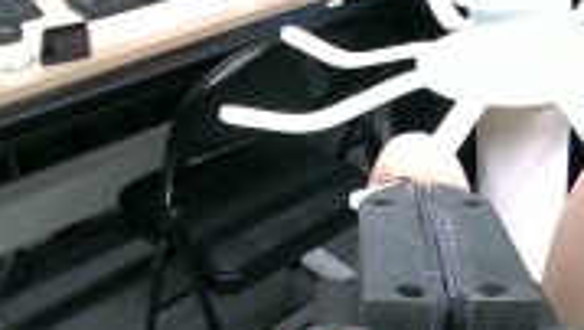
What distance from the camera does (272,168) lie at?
1.446 metres

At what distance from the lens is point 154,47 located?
4.024 ft

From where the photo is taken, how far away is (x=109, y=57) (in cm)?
118.6

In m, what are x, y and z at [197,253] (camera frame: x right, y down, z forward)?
(-0.158, 0.153, 1.225)

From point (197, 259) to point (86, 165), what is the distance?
610 millimetres

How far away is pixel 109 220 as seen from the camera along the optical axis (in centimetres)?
218.0

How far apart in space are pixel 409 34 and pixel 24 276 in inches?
50.79

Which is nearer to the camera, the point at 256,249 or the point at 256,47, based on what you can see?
the point at 256,47

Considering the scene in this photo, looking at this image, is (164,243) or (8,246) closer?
(164,243)

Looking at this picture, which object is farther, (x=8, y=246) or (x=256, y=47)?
(x=8, y=246)

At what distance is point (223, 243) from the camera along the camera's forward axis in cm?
123.5

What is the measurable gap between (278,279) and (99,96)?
91.3 centimetres

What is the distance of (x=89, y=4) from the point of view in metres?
1.428

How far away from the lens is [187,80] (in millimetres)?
1113

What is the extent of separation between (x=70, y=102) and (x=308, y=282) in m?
0.942

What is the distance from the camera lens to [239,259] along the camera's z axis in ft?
3.974

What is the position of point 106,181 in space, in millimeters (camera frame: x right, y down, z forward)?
(-434, 44, 1743)
